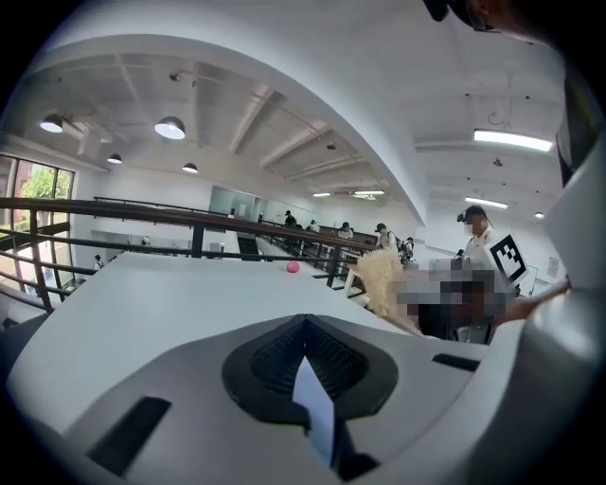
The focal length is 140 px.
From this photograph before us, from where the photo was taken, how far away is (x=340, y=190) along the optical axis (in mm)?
5782

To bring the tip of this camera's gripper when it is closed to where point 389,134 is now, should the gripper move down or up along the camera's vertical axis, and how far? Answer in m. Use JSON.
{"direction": "up", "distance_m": 1.830}

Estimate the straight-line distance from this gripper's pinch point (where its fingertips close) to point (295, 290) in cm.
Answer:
54.4

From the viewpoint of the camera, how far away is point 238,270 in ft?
2.253

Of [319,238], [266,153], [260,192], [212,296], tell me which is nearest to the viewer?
[212,296]

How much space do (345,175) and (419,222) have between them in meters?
3.145

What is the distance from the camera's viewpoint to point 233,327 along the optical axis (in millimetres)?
320

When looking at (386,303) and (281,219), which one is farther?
(281,219)

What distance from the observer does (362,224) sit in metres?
5.780

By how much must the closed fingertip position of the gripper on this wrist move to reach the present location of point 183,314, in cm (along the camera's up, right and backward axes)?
(-13.5, -32.7, -18.1)

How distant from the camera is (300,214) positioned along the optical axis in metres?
6.066

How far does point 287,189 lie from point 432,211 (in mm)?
5900

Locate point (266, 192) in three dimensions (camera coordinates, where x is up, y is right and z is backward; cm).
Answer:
(234.6, -167.3, -617.5)

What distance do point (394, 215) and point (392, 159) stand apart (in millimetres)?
3770

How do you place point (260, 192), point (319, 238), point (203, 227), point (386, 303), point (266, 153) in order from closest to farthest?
point (386, 303), point (203, 227), point (319, 238), point (266, 153), point (260, 192)

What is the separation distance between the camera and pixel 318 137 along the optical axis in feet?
11.119

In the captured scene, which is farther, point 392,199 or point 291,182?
point 291,182

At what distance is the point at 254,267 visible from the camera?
2.567 feet

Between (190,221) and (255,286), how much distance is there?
0.555 m

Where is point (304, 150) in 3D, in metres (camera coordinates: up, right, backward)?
(3.085, 0.033, -4.182)

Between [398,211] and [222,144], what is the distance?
7.194 metres

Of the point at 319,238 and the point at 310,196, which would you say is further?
the point at 310,196

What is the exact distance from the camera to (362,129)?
1322 millimetres

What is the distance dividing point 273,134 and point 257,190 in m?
2.705

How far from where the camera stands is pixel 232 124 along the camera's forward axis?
3.310 meters

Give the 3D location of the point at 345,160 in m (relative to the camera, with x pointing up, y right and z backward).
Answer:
(2.639, 1.311, -4.028)

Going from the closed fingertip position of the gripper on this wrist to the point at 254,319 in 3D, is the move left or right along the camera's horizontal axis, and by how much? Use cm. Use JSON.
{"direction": "left", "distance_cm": 15.0}
